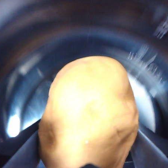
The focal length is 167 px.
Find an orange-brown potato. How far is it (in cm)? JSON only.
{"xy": [89, 111], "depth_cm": 8.9}
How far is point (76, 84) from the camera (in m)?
0.094
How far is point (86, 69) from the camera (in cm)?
9.8
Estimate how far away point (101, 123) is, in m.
0.087
